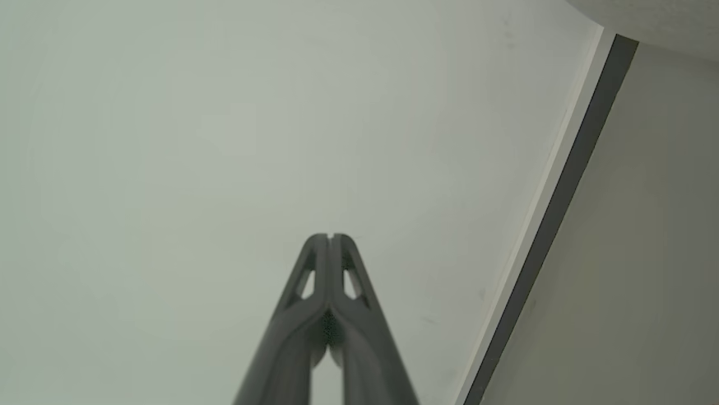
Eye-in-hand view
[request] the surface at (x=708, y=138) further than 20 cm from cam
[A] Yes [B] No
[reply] [A]
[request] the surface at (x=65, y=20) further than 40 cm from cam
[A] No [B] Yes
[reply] [B]
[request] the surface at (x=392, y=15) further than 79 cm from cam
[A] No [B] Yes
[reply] [A]
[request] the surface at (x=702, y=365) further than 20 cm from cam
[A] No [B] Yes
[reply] [B]
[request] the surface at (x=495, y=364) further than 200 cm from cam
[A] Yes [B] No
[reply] [B]
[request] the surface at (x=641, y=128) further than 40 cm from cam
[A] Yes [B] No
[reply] [A]
